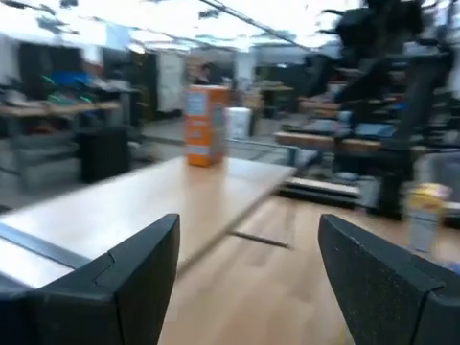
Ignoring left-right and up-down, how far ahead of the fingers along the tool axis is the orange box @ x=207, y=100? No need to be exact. around 37 cm
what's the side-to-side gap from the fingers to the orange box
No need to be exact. 4 cm left
